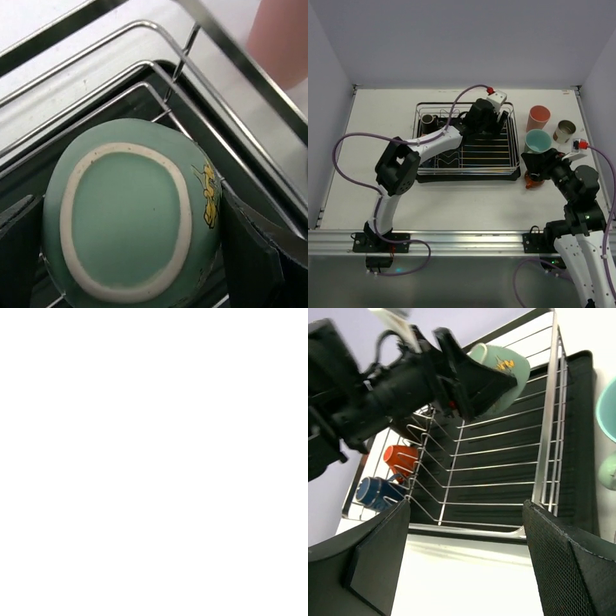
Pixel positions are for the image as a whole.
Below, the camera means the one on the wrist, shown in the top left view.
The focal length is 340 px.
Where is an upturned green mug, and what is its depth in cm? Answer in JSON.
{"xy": [126, 241], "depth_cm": 11.1}
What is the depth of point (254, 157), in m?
0.251
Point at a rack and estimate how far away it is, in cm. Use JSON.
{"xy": [249, 71], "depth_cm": 15.6}
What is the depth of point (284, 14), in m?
0.212
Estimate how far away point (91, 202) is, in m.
0.115
